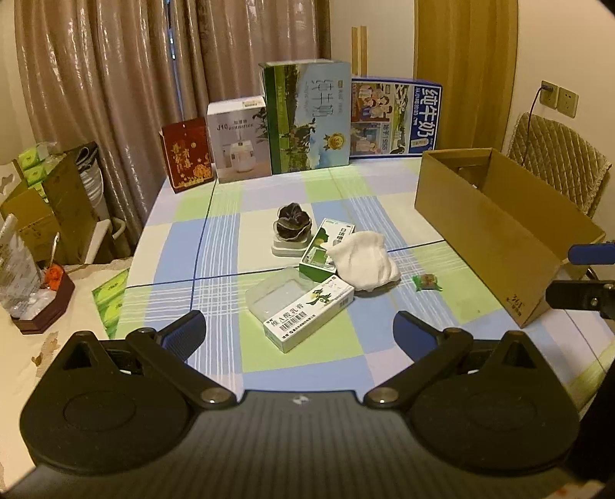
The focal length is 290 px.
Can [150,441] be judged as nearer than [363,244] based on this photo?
Yes

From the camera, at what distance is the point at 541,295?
0.885 ft

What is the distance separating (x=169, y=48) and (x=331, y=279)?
1391mm

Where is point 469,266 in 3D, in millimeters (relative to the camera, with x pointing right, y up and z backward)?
(286, -39, -424)

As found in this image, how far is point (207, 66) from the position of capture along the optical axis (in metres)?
1.213

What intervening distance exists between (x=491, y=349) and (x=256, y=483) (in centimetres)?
8.1

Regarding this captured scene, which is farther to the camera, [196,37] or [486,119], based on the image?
[196,37]

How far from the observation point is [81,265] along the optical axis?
2.808ft

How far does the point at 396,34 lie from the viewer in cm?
70.3

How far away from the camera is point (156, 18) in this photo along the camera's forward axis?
3.115ft

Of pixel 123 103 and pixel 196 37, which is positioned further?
pixel 123 103

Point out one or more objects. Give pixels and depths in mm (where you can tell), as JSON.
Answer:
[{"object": "small red tray", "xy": [42, 307]}, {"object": "padded chair", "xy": [557, 161]}, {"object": "checked tablecloth", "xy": [219, 238], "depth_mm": 509}, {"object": "clear plastic case", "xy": [279, 294]}, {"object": "open cardboard box", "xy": [496, 230], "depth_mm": 341}, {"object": "white cloth", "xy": [363, 261], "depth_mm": 383}]

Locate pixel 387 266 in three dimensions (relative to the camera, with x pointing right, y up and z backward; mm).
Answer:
(122, -32, -387)

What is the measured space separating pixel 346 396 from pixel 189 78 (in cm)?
153.4

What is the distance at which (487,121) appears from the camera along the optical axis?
0.840 m

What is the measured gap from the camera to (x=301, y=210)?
0.459 m

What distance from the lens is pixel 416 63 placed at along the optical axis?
0.671 metres

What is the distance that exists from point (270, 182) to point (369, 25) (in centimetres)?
77.2
